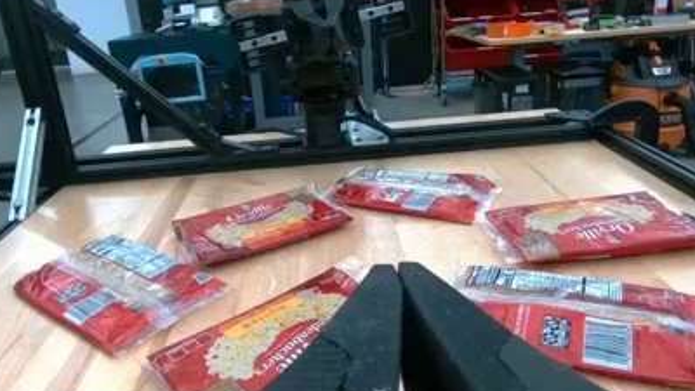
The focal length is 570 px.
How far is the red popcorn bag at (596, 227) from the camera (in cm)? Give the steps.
Physical span ≈ 16.7 cm
Edges: (495, 240), (690, 216)
Span in the image = √((690 − 495)² + (240 − 216)²) = 196 px
Depth = focal length × physical span ÷ span in the image = 570 × 16.7 ÷ 196 = 48.6 cm
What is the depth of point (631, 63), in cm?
292.2
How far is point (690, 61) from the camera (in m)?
2.957
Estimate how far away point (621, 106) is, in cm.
72.4
